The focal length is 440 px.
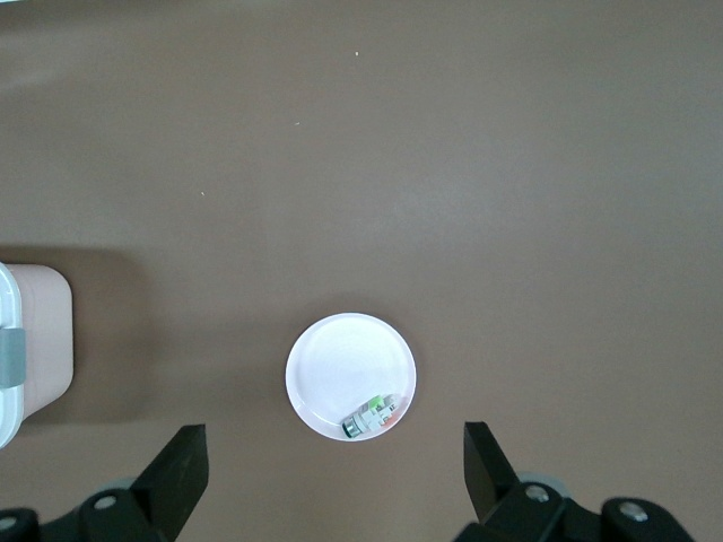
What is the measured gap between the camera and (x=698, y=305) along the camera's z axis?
62.8 centimetres

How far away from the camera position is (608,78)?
613 mm

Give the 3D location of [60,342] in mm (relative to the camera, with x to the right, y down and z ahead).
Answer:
(-414, 95, 590)

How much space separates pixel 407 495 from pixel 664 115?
2.170ft

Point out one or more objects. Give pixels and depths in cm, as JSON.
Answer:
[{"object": "pale pink plate", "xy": [339, 361], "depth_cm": 63.1}, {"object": "white lidded box", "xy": [29, 339], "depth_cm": 51.3}]

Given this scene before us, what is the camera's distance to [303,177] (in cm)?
62.1

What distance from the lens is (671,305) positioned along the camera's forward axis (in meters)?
0.628

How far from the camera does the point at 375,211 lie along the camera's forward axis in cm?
62.3

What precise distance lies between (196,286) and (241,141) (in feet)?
0.710

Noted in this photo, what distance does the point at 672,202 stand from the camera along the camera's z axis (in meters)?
0.621

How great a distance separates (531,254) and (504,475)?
555 millimetres

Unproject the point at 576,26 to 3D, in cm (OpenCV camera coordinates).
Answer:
(29.9, -34.7, 60.9)

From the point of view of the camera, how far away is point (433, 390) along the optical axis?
63.4cm

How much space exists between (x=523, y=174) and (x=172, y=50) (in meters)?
0.527

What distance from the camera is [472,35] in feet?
2.002
